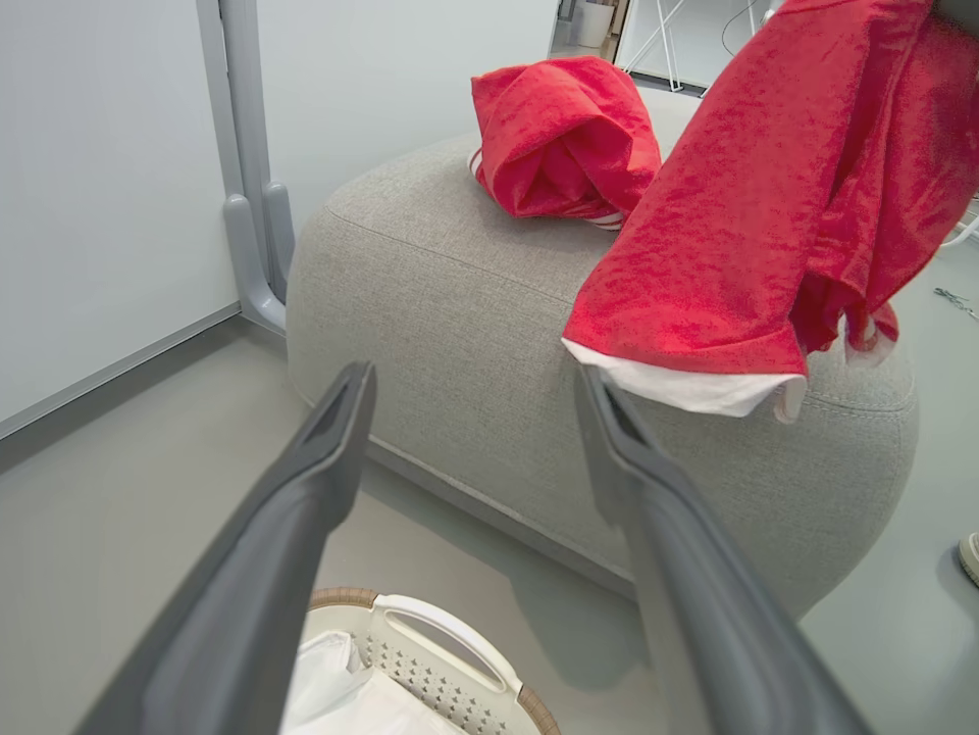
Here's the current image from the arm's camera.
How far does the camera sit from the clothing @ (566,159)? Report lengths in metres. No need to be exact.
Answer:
0.36 m
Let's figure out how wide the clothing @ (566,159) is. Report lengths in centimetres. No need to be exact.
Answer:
13 cm
